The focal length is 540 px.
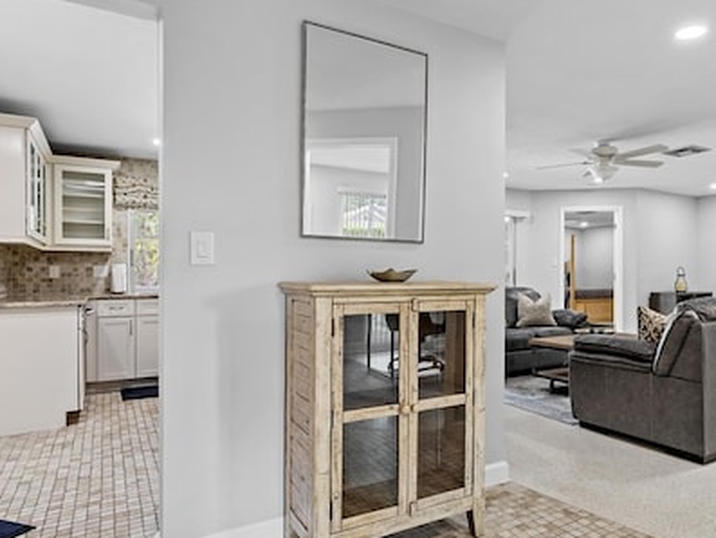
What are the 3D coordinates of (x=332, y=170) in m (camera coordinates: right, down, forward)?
(-0.10, -0.44, 2.46)

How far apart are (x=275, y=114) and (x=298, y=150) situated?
0.56 feet

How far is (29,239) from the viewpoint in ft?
14.6

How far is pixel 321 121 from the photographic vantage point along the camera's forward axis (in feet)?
7.89

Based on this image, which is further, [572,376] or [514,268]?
[514,268]

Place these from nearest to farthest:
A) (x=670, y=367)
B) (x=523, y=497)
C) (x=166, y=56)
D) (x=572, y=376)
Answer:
(x=166, y=56) → (x=523, y=497) → (x=670, y=367) → (x=572, y=376)

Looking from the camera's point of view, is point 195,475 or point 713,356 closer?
point 195,475

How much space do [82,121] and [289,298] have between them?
350 cm

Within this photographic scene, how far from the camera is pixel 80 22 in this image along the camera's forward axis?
119 inches

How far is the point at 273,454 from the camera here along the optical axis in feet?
7.57

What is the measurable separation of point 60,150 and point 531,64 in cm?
471

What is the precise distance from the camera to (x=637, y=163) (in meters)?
5.03

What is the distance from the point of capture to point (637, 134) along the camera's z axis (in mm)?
4890

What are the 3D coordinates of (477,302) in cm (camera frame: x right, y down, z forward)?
(50, 14, 221)

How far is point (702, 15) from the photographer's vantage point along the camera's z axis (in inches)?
97.2

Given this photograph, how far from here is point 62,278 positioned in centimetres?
592

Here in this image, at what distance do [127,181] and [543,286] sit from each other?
5.76 meters

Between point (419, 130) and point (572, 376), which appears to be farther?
point (572, 376)

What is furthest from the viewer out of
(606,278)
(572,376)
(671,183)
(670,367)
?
(606,278)

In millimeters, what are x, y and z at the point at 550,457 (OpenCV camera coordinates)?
(1163, 1133, 3108)

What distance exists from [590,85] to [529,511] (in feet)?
9.37

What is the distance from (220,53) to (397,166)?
2.86 ft

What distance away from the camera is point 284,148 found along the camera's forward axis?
2.35 meters
